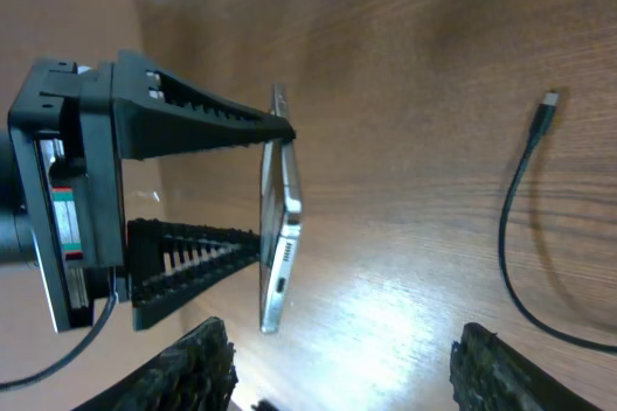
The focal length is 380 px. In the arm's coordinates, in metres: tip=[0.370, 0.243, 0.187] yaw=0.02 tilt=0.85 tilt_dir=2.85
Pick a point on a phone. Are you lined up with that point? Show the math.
Phone: at (281, 194)
Going straight down, the gripper lands at: (589, 216)
Offset right in the image ≈ -0.065 m
Offset up in the image ≈ 0.025 m
Image right, in the arm's axes = (cos(yaw), sin(yaw)) = (cos(0.02), sin(0.02)) = (1.000, 0.020)
Image up, in the arm's axes = (-sin(yaw), cos(yaw)) = (-0.020, 1.000)
Move = offset right × image right + offset up × image up = -0.065 × (1.000, 0.020) + 0.025 × (-0.020, 1.000) = (-0.066, 0.024) m
Goal = tip + move = (0.370, 0.243) + (-0.066, 0.024) = (0.304, 0.267) m
Length of the move = √((-0.066)² + 0.024²) = 0.070 m
Lined up (within 0.02 m)? 0.070 ≥ 0.02, so no
